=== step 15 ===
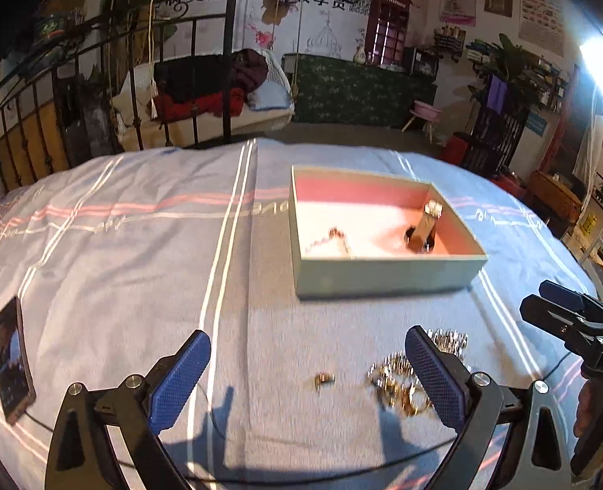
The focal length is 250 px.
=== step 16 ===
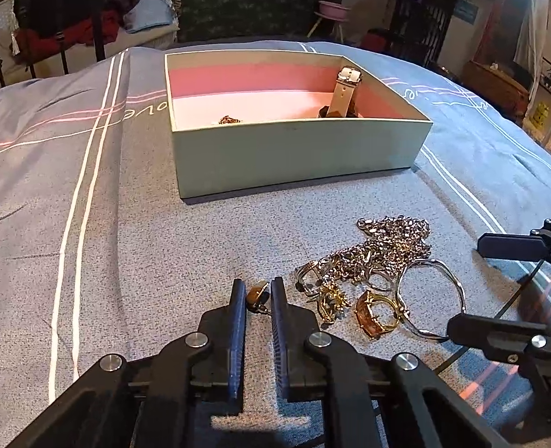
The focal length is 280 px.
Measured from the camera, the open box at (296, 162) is 0.18 metres away.
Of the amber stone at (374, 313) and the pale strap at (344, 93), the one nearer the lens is the amber stone.
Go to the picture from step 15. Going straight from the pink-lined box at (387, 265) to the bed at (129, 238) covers 0.30 metres.
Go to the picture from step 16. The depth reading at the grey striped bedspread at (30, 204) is 0.15 metres.
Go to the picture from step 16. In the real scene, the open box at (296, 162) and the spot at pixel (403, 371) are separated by 0.14 metres, point to point.
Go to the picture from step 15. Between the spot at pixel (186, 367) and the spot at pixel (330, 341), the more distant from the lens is the spot at pixel (330, 341).
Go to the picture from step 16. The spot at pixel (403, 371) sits 0.06 metres from the camera.
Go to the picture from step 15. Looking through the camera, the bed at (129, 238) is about 0.25 metres away.
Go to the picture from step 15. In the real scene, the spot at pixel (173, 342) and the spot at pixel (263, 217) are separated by 0.18 metres, point to point.
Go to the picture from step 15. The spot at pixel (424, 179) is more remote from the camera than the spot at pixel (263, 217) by 0.12 metres.
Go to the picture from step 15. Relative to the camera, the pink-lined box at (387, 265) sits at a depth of 0.19 metres.
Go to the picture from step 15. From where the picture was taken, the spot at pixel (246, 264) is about 0.24 metres away.
